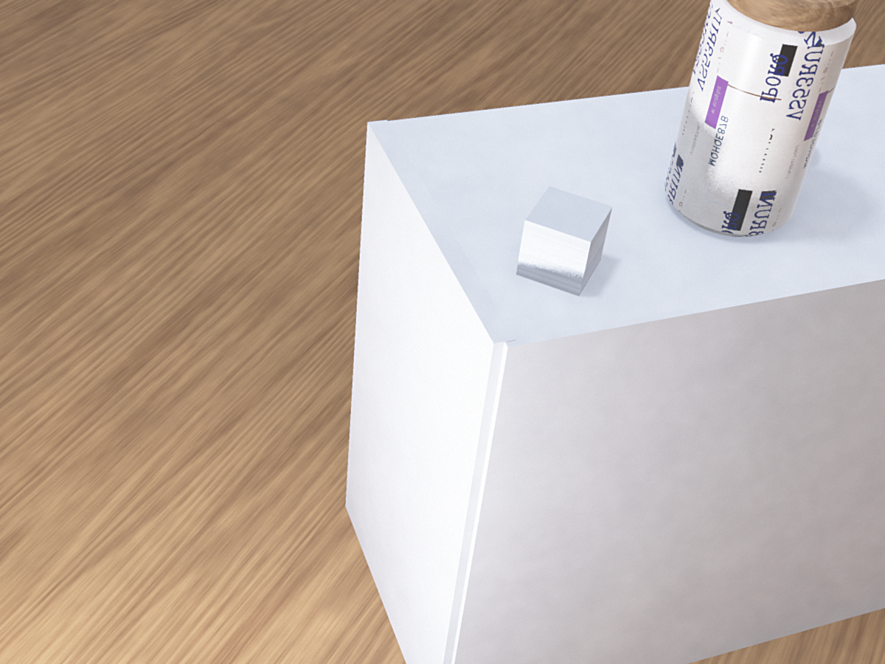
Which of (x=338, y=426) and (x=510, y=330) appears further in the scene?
(x=338, y=426)

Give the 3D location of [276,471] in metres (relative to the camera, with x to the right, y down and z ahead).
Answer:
(-0.131, 0.110, 0.962)

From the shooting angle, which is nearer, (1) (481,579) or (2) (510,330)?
(2) (510,330)

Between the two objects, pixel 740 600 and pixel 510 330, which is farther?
pixel 740 600

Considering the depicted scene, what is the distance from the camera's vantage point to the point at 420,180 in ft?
2.219

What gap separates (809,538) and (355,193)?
0.622 m

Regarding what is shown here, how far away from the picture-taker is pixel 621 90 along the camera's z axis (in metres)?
1.462

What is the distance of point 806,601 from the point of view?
863mm

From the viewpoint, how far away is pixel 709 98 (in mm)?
621

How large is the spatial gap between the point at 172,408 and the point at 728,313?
0.535 m

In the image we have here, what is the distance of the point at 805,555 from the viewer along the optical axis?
0.818 m

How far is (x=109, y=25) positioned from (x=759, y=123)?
105.6cm

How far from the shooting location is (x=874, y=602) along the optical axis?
0.902 m

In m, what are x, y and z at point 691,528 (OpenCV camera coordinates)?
(0.151, 0.120, 0.745)

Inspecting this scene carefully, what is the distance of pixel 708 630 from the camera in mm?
840

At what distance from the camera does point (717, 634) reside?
84.9 cm

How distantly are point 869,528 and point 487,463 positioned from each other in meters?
0.332
